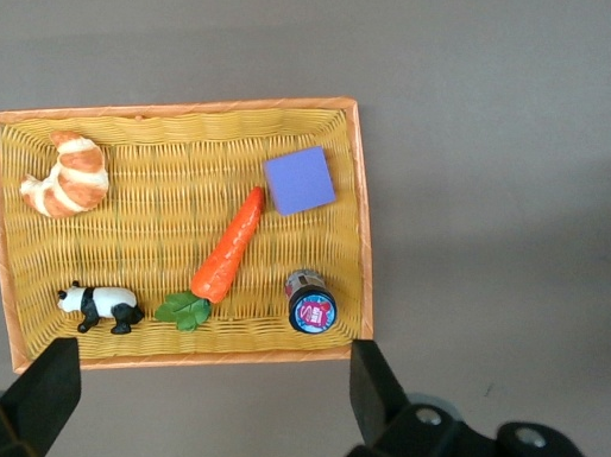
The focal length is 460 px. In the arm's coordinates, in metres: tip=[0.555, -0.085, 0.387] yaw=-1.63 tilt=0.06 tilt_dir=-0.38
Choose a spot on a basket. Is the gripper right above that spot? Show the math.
Basket: at (186, 163)
Where the gripper would land: (230, 237)
Gap right in the picture ≈ -0.050 m
Gap up in the picture ≈ 0.086 m
Picture right, in the arm's axes = (cos(yaw), sin(yaw)) = (cos(-1.63), sin(-1.63)) = (-0.059, -0.998)
Picture up, in the arm's axes = (-sin(yaw), cos(yaw)) = (0.998, -0.059)
Move = gap right · picture right + gap up · picture up = -0.050 · (-0.059, -0.998) + 0.086 · (0.998, -0.059) = (0.089, 0.045) m
New position = tip + move = (0.555, -0.085) + (0.089, 0.045) = (0.644, -0.040) m
Length of the move = √(0.089² + 0.045²) = 0.100 m
Lined up (within 0.02 m)? 0.100 ≥ 0.02, so no
